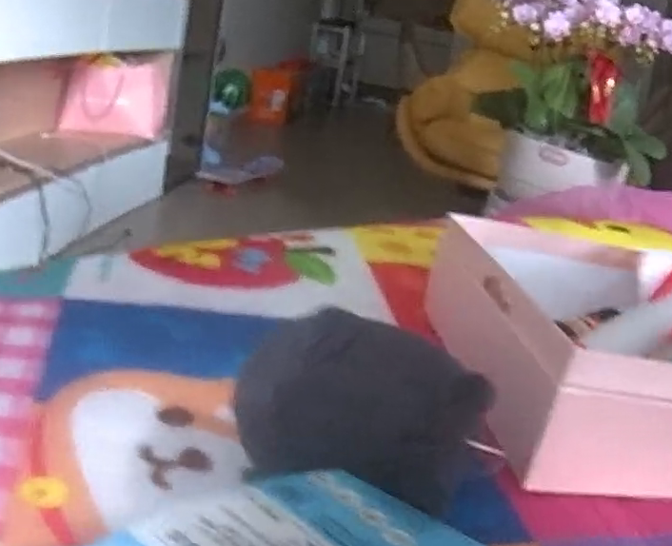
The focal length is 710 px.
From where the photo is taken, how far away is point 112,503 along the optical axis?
235 mm

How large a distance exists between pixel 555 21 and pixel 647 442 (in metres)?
1.117

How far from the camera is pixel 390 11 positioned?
5537 millimetres

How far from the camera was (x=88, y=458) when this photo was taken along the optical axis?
10.06 inches

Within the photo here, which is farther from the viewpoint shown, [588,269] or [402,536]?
[588,269]

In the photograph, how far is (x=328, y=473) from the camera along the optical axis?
0.673 feet

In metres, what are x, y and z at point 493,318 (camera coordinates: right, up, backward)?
(0.077, -0.021, -0.346)

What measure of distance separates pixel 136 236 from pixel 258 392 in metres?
1.869

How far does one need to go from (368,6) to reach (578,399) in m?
5.801

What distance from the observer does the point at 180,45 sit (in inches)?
91.45

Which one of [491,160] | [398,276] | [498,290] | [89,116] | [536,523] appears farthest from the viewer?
[89,116]

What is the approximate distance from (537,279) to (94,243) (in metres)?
1.634

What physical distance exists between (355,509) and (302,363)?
0.201ft

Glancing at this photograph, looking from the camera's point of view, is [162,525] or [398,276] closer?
[162,525]

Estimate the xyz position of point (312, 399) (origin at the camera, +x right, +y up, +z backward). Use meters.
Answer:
(-0.008, -0.041, -0.230)

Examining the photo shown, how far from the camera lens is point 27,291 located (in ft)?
1.234

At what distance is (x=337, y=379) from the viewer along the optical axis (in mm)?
230

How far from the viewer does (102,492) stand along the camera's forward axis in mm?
240

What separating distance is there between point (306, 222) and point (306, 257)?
1.963 m

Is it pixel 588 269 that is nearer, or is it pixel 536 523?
pixel 536 523

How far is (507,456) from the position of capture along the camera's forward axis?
1.004 feet

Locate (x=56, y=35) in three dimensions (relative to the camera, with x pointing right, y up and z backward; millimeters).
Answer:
(-670, 609, -1603)

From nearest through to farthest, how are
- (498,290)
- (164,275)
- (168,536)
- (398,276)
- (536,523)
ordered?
(168,536), (536,523), (498,290), (164,275), (398,276)
